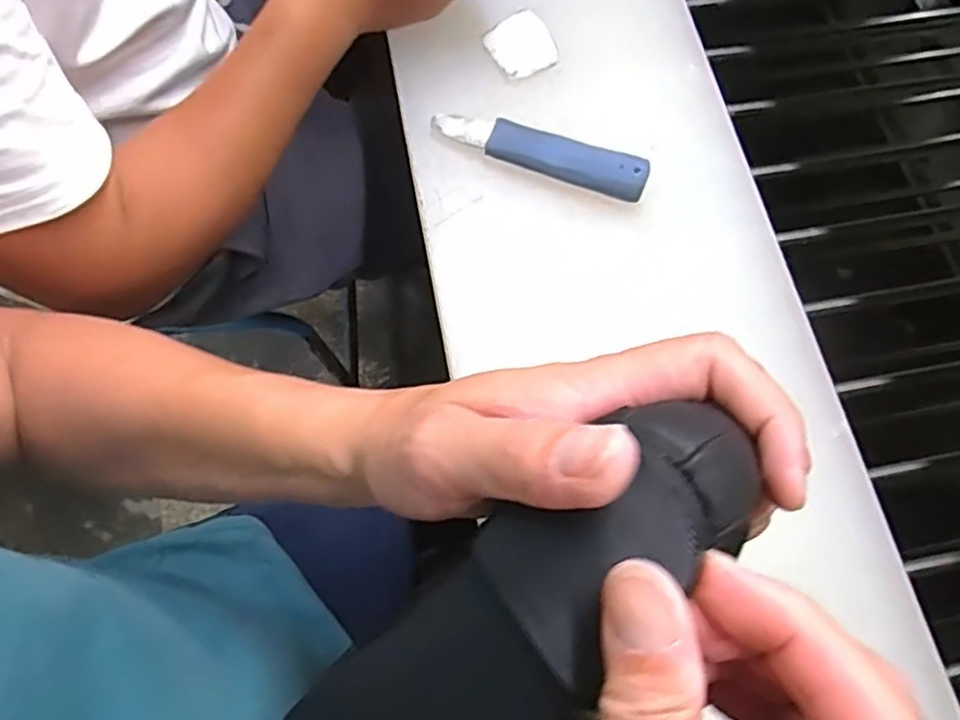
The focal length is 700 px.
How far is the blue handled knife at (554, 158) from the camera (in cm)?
49.7
